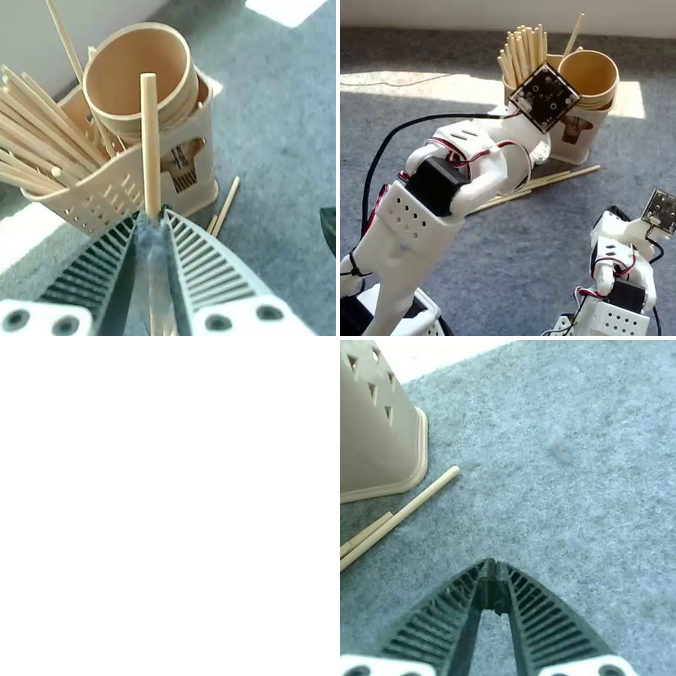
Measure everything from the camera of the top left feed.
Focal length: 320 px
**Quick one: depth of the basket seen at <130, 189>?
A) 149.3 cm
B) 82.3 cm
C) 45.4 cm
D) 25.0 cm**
D)

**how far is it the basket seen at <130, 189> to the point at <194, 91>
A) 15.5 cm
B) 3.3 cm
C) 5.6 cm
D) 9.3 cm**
D)

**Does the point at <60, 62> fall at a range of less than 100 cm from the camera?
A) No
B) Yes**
B)

